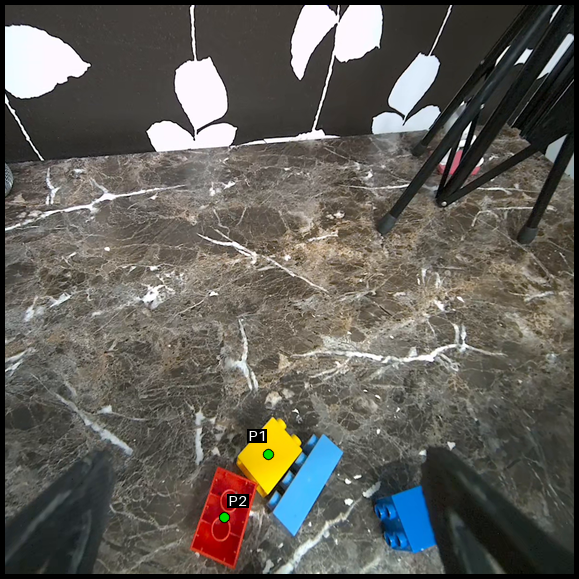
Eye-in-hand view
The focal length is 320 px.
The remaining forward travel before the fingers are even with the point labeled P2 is sixty-nine millimetres.
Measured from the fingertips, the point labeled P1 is one hundred fifty-eight millimetres away.
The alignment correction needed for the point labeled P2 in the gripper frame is twenty-six millimetres left and one hundred fifty-four millimetres down.
